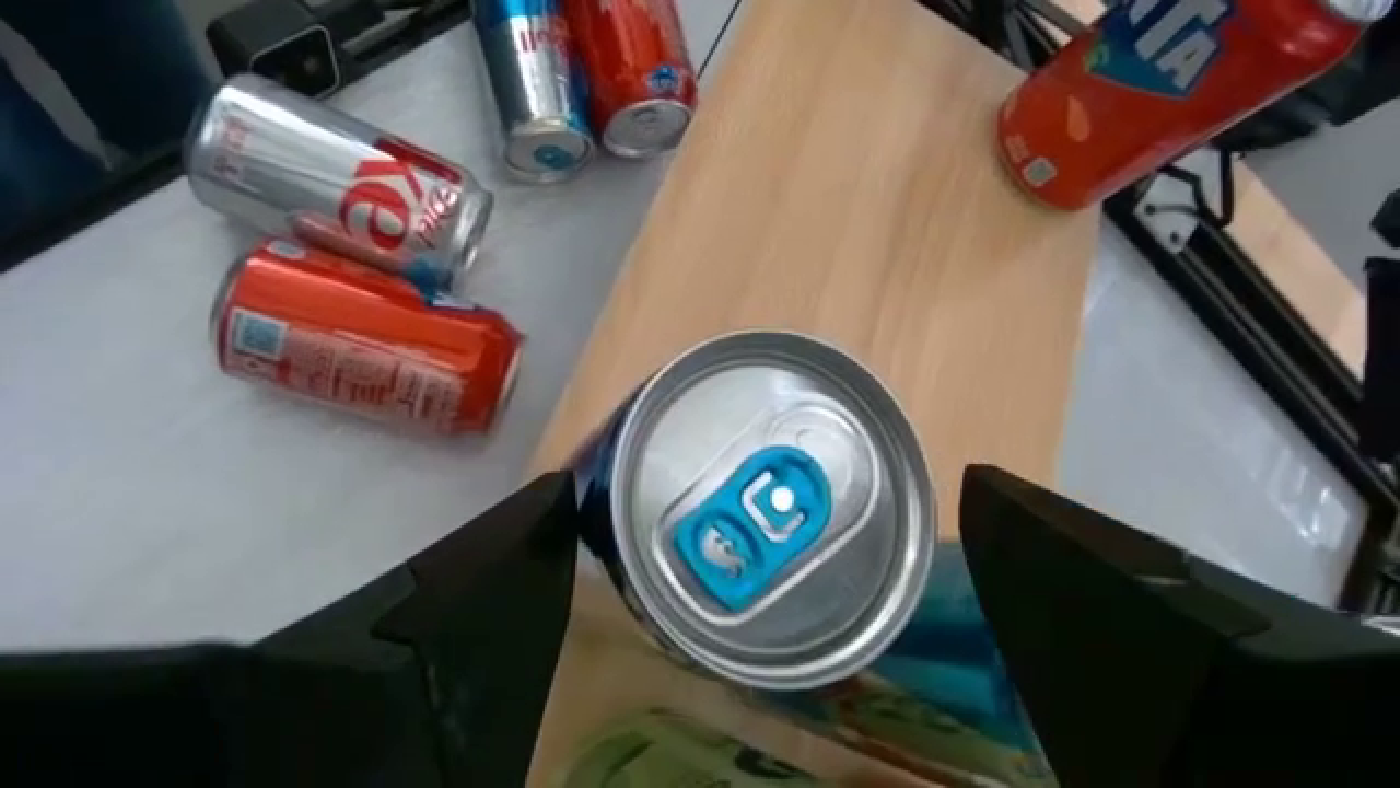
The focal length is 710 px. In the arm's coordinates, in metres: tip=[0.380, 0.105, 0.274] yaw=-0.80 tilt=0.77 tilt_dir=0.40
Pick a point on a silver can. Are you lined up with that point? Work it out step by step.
Silver can: at (753, 508)
Where the gripper would land if it went straight down: (768, 513)
Offset right in the image: about -0.008 m
Offset up in the image: about -0.002 m
Image right, in the arm's axes = (cos(yaw), sin(yaw)) = (cos(-0.80), sin(-0.80)) = (0.697, -0.717)
Image up, in the arm's axes = (-sin(yaw), cos(yaw)) = (0.717, 0.697)
Move = offset right * image right + offset up * image up = -0.008 * (0.697, -0.717) + (-0.002) * (0.717, 0.697) = (-0.007, 0.004) m
New position = tip + move = (0.380, 0.105) + (-0.007, 0.004) = (0.373, 0.109) m
Distance to move = sqrt((-0.007)^2 + 0.004^2) = 0.008 m
Lined up (within 0.02 m)? 0.008 < 0.02, so yes
